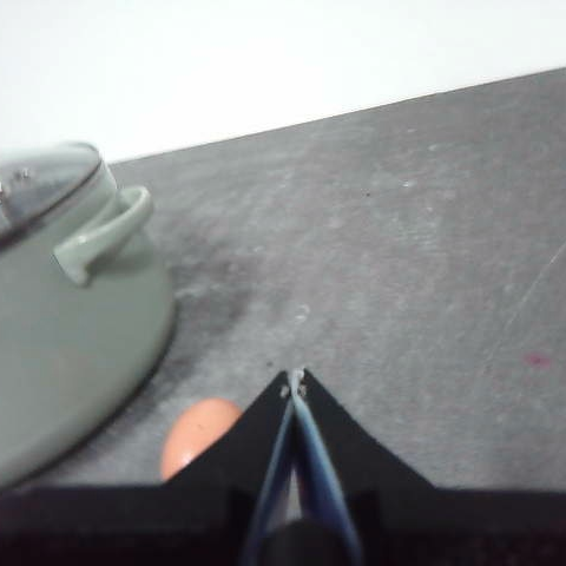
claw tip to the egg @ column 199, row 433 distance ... 14.4 cm
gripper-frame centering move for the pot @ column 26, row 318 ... left: 13.9 cm; down: 4.7 cm
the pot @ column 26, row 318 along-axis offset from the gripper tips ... 13.7 cm
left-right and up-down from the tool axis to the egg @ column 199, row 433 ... left: 4.6 cm; down: 9.2 cm
